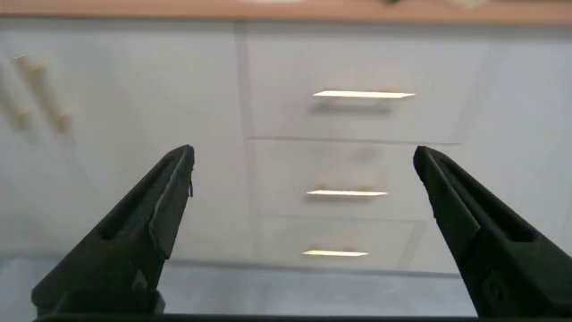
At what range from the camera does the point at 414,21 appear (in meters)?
0.449

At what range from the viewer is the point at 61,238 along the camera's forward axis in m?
0.813

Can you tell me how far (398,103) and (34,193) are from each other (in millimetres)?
850

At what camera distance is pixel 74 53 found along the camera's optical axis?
489mm

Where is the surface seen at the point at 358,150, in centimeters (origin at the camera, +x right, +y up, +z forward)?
(15.4, 2.0, 60.8)

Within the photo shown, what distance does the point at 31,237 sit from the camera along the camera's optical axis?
0.812 m

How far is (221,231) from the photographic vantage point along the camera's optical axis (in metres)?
0.780

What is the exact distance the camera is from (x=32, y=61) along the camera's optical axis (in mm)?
499

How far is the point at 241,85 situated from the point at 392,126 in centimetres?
30.0

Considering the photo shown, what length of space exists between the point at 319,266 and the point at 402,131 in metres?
0.527

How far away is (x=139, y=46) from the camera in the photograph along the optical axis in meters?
0.480

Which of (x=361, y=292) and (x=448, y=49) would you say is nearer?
(x=448, y=49)

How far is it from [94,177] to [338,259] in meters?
0.680

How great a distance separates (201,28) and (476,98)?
0.500 m

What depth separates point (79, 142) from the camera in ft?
1.989

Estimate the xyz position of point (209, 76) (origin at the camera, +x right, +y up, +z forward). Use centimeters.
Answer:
(-13.1, 14.6, 51.3)

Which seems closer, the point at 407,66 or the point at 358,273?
the point at 407,66

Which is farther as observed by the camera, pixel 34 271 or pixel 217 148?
pixel 34 271

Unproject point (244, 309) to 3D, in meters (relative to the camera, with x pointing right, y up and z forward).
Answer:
(-0.116, -0.434, 0.850)

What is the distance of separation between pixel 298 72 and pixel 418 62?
0.666ft

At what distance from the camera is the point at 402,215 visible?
73.5 cm
